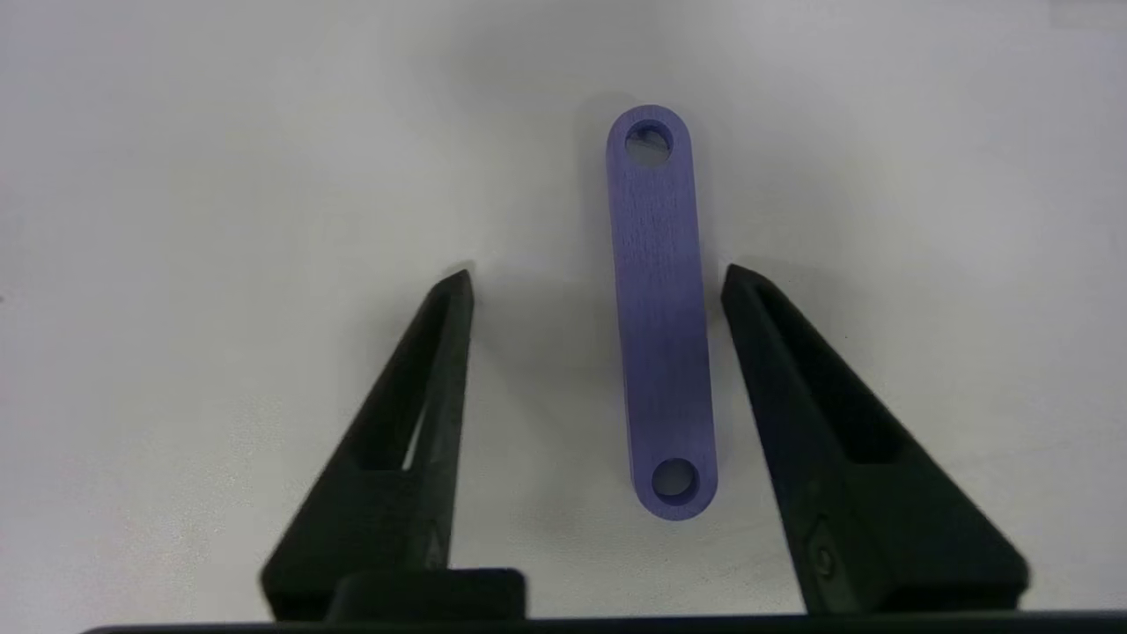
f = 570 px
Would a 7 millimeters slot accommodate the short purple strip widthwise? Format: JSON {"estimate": false}
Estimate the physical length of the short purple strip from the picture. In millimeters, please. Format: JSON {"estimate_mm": 84}
